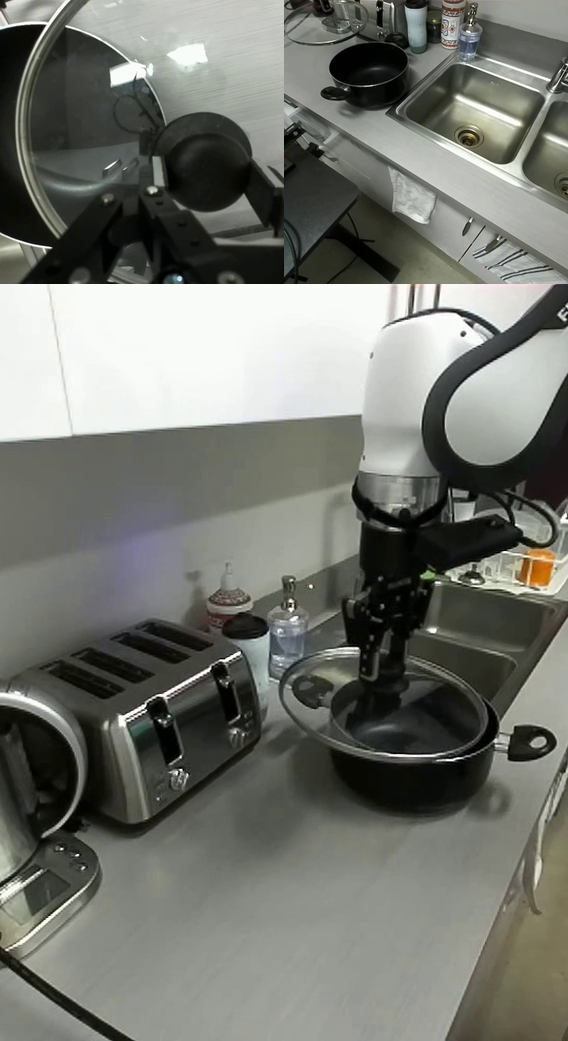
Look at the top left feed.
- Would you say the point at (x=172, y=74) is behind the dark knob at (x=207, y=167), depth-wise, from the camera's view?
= yes
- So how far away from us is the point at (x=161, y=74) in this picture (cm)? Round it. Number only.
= 37
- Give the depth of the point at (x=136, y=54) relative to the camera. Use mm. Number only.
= 367
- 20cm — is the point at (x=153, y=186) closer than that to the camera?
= yes
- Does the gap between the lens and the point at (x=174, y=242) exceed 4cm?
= yes
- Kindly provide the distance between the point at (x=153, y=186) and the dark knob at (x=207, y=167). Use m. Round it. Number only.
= 0.04
